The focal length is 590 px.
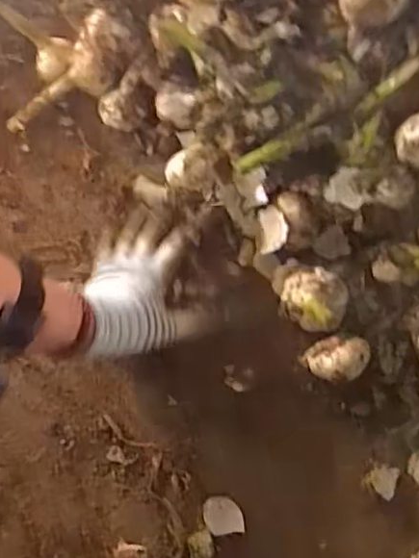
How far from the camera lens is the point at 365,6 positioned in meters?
0.448

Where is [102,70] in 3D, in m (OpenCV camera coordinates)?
(-0.108, -0.203, 0.589)

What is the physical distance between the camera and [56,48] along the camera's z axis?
2.024ft

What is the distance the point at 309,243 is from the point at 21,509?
348 mm

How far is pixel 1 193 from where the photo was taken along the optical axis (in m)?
0.583

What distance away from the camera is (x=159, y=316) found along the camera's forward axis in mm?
466

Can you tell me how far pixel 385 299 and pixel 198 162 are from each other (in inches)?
8.40

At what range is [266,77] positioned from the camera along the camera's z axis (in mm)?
495

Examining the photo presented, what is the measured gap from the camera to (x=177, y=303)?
49.8cm

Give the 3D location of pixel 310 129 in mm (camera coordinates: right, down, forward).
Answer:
(84, -124, 516)

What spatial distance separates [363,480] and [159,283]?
0.236 metres

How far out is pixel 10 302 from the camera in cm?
37.6

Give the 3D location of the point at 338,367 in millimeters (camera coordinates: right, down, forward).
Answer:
(107, 76, 500)

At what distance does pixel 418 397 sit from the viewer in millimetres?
526

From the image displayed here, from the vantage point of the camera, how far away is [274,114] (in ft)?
1.659

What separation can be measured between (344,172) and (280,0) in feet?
0.485

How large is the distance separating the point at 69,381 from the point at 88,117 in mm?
295
